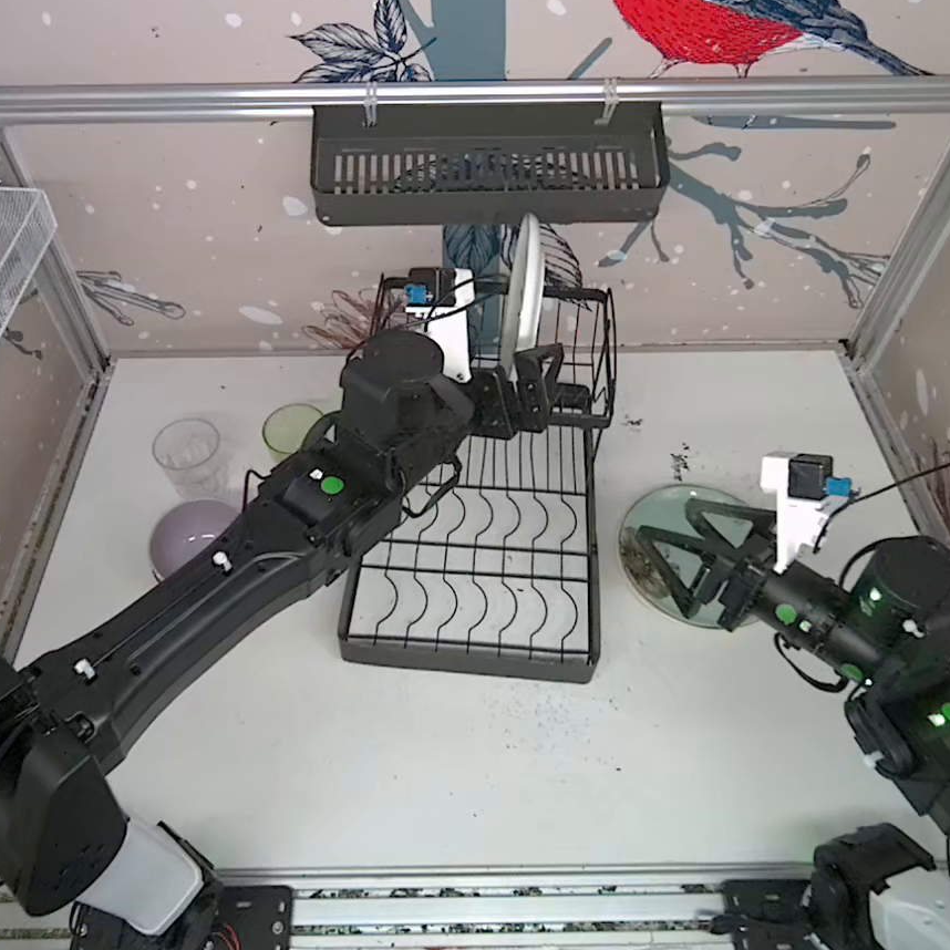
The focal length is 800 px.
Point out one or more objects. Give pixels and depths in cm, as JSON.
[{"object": "clear glass tumbler", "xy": [189, 452], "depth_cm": 107.9}, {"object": "horizontal aluminium frame bar", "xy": [316, 94], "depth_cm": 96.3}]
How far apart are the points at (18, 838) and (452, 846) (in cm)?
49.9
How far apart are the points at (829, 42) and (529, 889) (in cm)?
97.4
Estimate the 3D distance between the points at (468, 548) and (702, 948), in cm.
46.0
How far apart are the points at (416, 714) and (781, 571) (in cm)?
43.4
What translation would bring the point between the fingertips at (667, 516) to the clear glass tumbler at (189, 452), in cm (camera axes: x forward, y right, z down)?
36.8, -53.5, -4.2
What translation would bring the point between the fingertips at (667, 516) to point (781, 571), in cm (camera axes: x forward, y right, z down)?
-7.5, 6.9, 3.5
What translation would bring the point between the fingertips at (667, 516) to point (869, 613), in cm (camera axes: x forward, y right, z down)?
-15.0, 9.9, 5.0
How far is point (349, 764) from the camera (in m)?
0.874
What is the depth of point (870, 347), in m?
1.236
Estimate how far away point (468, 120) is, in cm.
94.7
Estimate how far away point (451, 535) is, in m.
0.998
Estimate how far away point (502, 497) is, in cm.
103.6
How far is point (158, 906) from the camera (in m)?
0.609
